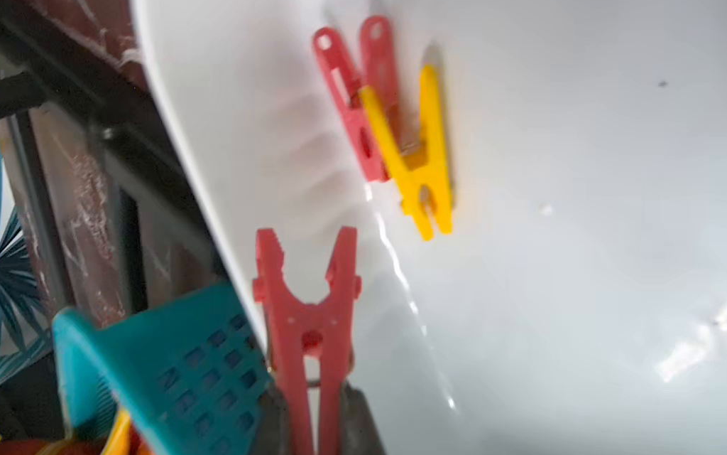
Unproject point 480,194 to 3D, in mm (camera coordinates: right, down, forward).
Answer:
(39, -12, 170)

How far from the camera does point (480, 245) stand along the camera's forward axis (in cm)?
18.3

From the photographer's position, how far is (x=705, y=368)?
15.3 centimetres

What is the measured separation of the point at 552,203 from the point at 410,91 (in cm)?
5.6

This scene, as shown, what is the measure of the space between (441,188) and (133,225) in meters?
0.23

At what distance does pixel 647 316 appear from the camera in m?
0.16

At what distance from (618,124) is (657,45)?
0.02 metres

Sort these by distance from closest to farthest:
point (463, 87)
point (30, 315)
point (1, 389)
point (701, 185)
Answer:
point (701, 185), point (463, 87), point (1, 389), point (30, 315)

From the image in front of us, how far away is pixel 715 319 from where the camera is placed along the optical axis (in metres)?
0.14

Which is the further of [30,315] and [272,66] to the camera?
[30,315]

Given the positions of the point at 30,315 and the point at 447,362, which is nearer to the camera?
the point at 447,362

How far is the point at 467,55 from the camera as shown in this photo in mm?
144

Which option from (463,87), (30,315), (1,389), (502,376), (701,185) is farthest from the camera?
(30,315)

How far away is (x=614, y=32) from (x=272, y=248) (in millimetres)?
96

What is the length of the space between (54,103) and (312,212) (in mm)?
206

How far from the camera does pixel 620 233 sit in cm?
14.8

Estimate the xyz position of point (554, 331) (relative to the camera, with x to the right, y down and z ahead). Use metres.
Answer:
(0.065, 0.032, 0.183)

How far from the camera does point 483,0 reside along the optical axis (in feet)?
0.43

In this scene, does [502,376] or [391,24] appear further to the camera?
[502,376]

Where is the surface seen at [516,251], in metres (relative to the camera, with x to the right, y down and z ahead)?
(0.051, 0.006, 0.175)

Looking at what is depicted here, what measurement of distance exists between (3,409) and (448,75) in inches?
31.78

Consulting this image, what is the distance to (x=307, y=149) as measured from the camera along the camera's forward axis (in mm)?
185

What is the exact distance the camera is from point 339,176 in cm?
19.7
